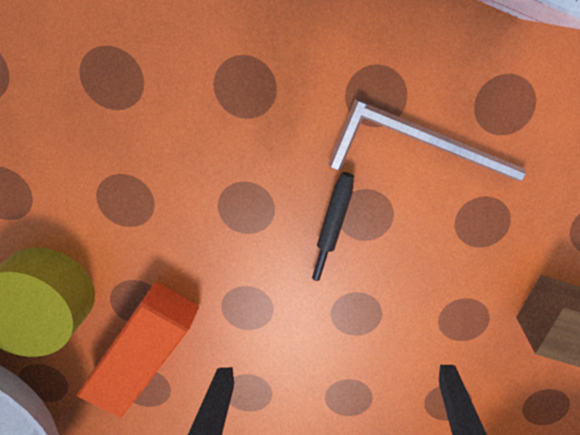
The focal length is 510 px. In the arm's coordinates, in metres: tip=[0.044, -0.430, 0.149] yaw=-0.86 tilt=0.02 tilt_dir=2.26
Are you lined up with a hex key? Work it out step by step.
Hex key: pixel (418, 134)
Where the gripper would land: (338, 258)
Error right in the picture: about 0.033 m
Error up in the picture: about 0.061 m
Picture right, in the arm's axes = (cos(yaw), sin(yaw)) = (cos(-0.86), sin(-0.86)) = (0.652, -0.758)
Picture up, in the arm's axes = (-sin(yaw), cos(yaw)) = (0.758, 0.652)
Move = error right * picture right + error up * picture up = 0.033 * (0.652, -0.758) + 0.061 * (0.758, 0.652) = (0.068, 0.015) m
New position = tip + move = (0.044, -0.430) + (0.068, 0.015) = (0.112, -0.415) m
Distance to move = sqrt(0.068^2 + 0.015^2) = 0.070 m
Lined up (within 0.02 m)? 0.070 >= 0.02, so no
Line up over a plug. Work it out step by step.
Plug: pixel (334, 220)
Where the gripper would land: (338, 258)
Error right in the picture: about -0.002 m
Error up in the picture: about 0.024 m
Picture right, in the arm's axes = (cos(yaw), sin(yaw)) = (cos(-0.86), sin(-0.86)) = (0.652, -0.758)
Picture up, in the arm's axes = (-sin(yaw), cos(yaw)) = (0.758, 0.652)
Move = error right * picture right + error up * picture up = -0.002 * (0.652, -0.758) + 0.024 * (0.758, 0.652) = (0.017, 0.017) m
New position = tip + move = (0.044, -0.430) + (0.017, 0.017) = (0.061, -0.413) m
Distance to move = sqrt(0.017^2 + 0.017^2) = 0.024 m
Already lined up (within 0.02 m)? 0.024 >= 0.02, so no
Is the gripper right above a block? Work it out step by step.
Block: pixel (139, 349)
Where the gripper would land: (338, 258)
Error right in the picture: about -0.092 m
Error up in the picture: about -0.037 m
Picture right, in the arm's axes = (cos(yaw), sin(yaw)) = (cos(-0.86), sin(-0.86)) = (0.652, -0.758)
Picture up, in the arm's axes = (-sin(yaw), cos(yaw)) = (0.758, 0.652)
Move = error right * picture right + error up * picture up = -0.092 * (0.652, -0.758) + (-0.037) * (0.758, 0.652) = (-0.088, 0.046) m
New position = tip + move = (0.044, -0.430) + (-0.088, 0.046) = (-0.044, -0.384) m
Distance to move = sqrt((-0.088)^2 + 0.046^2) = 0.099 m
Lined up (within 0.02 m)? 0.099 >= 0.02, so no
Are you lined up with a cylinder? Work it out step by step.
Cylinder: pixel (32, 302)
Where the gripper would land: (338, 258)
Error right in the picture: about -0.133 m
Error up in the picture: about -0.009 m
Picture right, in the arm's axes = (cos(yaw), sin(yaw)) = (cos(-0.86), sin(-0.86)) = (0.652, -0.758)
Picture up, in the arm's axes = (-sin(yaw), cos(yaw)) = (0.758, 0.652)
Move = error right * picture right + error up * picture up = -0.133 * (0.652, -0.758) + (-0.009) * (0.758, 0.652) = (-0.094, 0.095) m
New position = tip + move = (0.044, -0.430) + (-0.094, 0.095) = (-0.050, -0.335) m
Distance to move = sqrt((-0.094)^2 + 0.095^2) = 0.134 m
Lined up (within 0.02 m)? 0.134 >= 0.02, so no
